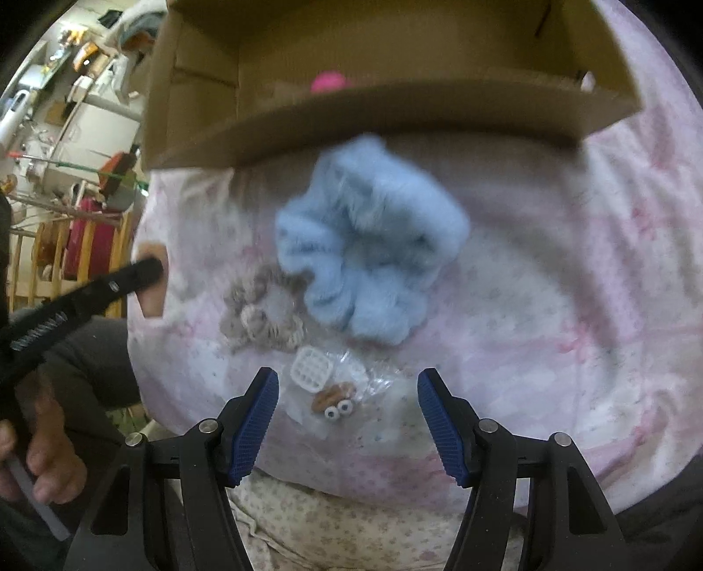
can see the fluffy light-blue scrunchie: Yes
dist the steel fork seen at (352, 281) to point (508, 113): Not in the image
